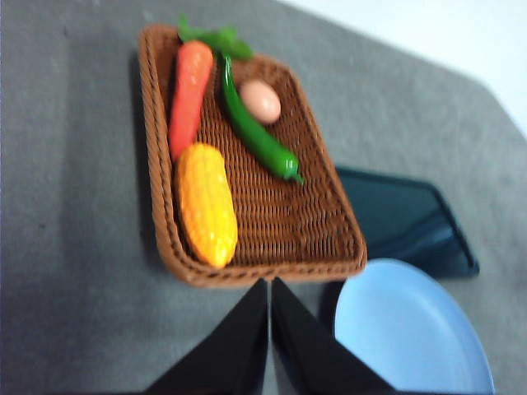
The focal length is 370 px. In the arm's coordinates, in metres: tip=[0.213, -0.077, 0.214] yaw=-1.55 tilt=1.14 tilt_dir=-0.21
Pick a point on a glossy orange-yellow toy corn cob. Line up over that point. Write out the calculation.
Glossy orange-yellow toy corn cob: at (206, 203)
Spot straight below the gripper: below the image
Error right in the image ~ 0.002 m
Error up in the image ~ 0.131 m
Image right, in the arm's axes = (cos(yaw), sin(yaw)) = (cos(-1.55), sin(-1.55)) = (0.021, -1.000)
Image up, in the arm's axes = (-sin(yaw), cos(yaw)) = (1.000, 0.021)
Move = error right * image right + error up * image up = 0.002 * (0.021, -1.000) + 0.131 * (1.000, 0.021) = (0.131, 0.001) m
Goal = tip + move = (0.213, -0.077) + (0.131, 0.001) = (0.344, -0.076) m
Length of the move = sqrt(0.131**2 + 0.001**2) = 0.131 m
Lined up before moving (within 0.02 m)? 0.131 >= 0.02, so no
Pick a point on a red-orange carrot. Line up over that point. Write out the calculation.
Red-orange carrot: at (188, 97)
Spot straight below the gripper: below the image
Error right in the image ~ -0.031 m
Error up in the image ~ 0.265 m
Image right, in the arm's axes = (cos(yaw), sin(yaw)) = (cos(-1.55), sin(-1.55)) = (0.021, -1.000)
Image up, in the arm's axes = (-sin(yaw), cos(yaw)) = (1.000, 0.021)
Move = error right * image right + error up * image up = -0.031 * (0.021, -1.000) + 0.265 * (1.000, 0.021) = (0.264, 0.037) m
Goal = tip + move = (0.213, -0.077) + (0.264, 0.037) = (0.477, -0.040) m
Length of the move = sqrt(0.264**2 + 0.037**2) = 0.267 m
Lined up before moving (within 0.02 m)? 0.267 >= 0.02, so no
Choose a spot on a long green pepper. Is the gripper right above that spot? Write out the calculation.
Long green pepper: at (253, 131)
Spot straight below the gripper: below the image
Error right in the image ~ 0.049 m
Error up in the image ~ 0.277 m
Image right, in the arm's axes = (cos(yaw), sin(yaw)) = (cos(-1.55), sin(-1.55)) = (0.021, -1.000)
Image up, in the arm's axes = (-sin(yaw), cos(yaw)) = (1.000, 0.021)
Move = error right * image right + error up * image up = 0.049 * (0.021, -1.000) + 0.277 * (1.000, 0.021) = (0.278, -0.043) m
Goal = tip + move = (0.213, -0.077) + (0.278, -0.043) = (0.491, -0.120) m
Length of the move = sqrt(0.278**2 + (-0.043)**2) = 0.281 m
Lined up (within 0.02 m)? 0.281 >= 0.02, so no
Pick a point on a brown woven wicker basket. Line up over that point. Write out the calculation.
Brown woven wicker basket: at (330, 216)
Spot straight below the gripper: below the image
Error right in the image ~ 0.140 m
Error up in the image ~ 0.185 m
Image right, in the arm's axes = (cos(yaw), sin(yaw)) = (cos(-1.55), sin(-1.55)) = (0.021, -1.000)
Image up, in the arm's axes = (-sin(yaw), cos(yaw)) = (1.000, 0.021)
Move = error right * image right + error up * image up = 0.140 * (0.021, -1.000) + 0.185 * (1.000, 0.021) = (0.188, -0.136) m
Goal = tip + move = (0.213, -0.077) + (0.188, -0.136) = (0.401, -0.213) m
Length of the move = sqrt(0.188**2 + (-0.136)**2) = 0.232 m
Lined up before moving (within 0.02 m)? 0.232 >= 0.02, so no
